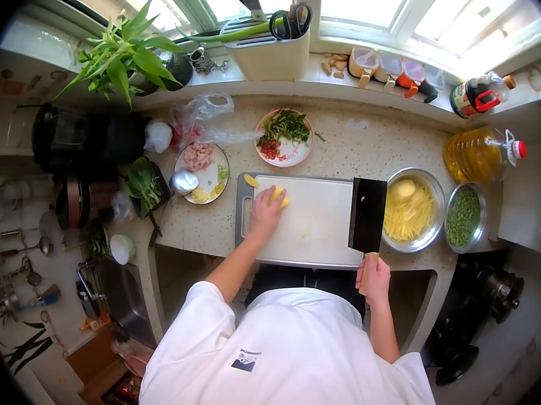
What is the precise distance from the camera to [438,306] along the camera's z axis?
59.1cm

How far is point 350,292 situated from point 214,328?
46.5cm

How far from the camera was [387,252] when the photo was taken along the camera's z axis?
619 mm

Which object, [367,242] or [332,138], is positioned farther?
[332,138]

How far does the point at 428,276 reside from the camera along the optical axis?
2.451ft

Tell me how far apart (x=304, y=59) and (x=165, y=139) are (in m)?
0.496

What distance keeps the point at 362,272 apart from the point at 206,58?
0.694 metres

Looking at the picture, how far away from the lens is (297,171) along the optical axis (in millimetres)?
639

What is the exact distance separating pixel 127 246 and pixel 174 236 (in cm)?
24.1

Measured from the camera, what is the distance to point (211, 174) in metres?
0.674

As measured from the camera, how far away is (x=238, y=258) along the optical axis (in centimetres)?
50.9

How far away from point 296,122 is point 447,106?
19.58 inches

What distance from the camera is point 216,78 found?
0.508 m

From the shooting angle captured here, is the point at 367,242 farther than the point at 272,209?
No

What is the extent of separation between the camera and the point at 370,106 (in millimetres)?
533

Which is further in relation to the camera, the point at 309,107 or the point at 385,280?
the point at 309,107

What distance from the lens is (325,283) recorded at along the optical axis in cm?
62.0

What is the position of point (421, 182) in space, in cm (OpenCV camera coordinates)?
(47.5, -6.1, 53.4)

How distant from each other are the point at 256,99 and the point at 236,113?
3.50 inches

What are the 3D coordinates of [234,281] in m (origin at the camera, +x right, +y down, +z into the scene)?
(-0.085, 0.185, 0.462)

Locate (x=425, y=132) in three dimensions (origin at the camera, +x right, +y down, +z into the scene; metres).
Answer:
(0.535, -0.242, 0.549)
